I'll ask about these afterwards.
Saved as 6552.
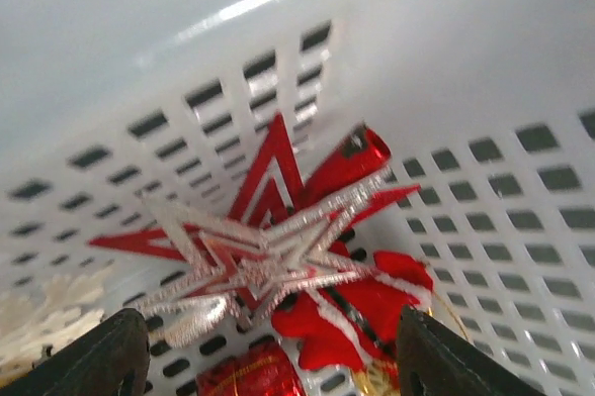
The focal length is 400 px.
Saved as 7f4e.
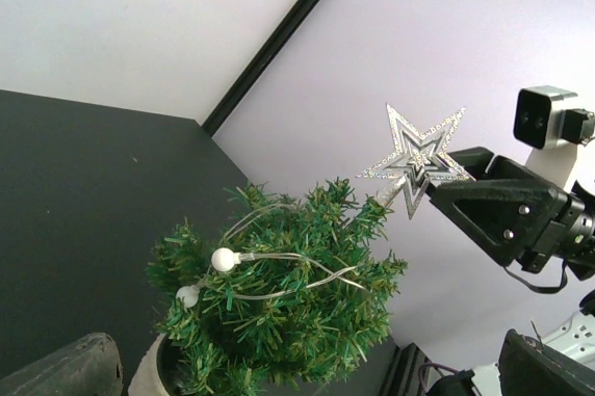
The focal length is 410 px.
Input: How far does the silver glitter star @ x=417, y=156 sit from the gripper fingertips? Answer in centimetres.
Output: 24 cm
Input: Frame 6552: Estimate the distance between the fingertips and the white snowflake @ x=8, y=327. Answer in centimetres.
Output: 8 cm
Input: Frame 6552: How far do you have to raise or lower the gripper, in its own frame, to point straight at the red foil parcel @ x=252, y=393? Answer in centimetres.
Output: 5 cm down
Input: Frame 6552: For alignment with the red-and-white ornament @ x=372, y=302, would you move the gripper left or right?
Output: Right
